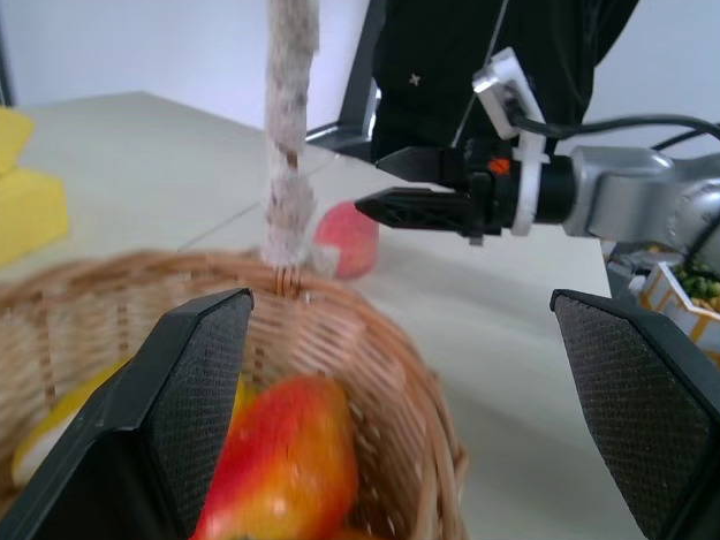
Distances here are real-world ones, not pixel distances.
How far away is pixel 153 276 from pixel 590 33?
870 mm

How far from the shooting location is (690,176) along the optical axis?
0.273m

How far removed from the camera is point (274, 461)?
14.8 cm

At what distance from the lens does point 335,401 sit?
0.606ft

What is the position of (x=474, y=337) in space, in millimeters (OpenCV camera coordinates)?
(95, 57, 378)

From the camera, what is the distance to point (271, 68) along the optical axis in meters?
0.159

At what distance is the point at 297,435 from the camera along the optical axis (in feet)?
0.518

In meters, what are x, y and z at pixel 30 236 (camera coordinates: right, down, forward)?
(-0.266, -0.027, 0.363)

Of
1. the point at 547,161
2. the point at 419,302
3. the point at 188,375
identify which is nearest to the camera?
the point at 188,375

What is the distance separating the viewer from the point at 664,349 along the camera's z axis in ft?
0.223

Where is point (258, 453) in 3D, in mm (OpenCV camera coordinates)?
(-34, 61, 150)

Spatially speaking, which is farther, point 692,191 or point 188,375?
point 692,191

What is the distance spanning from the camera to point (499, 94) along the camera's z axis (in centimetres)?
27.4

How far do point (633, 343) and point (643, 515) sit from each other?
2.7cm

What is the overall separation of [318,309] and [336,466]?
0.248ft

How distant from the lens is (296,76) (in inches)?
6.24

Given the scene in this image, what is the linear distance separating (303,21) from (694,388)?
5.71 inches

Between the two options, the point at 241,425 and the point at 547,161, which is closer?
the point at 241,425

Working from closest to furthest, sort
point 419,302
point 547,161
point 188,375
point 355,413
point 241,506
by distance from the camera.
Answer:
point 188,375, point 241,506, point 355,413, point 547,161, point 419,302

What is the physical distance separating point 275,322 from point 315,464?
8.6cm

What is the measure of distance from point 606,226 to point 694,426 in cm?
27.0

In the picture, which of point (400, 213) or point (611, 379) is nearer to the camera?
point (611, 379)

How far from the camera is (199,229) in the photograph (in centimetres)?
45.4
